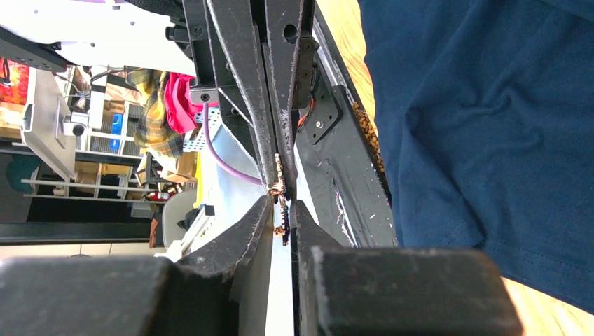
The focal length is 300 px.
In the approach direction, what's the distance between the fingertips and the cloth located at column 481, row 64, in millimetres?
approx. 144 mm
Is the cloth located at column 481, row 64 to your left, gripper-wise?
no
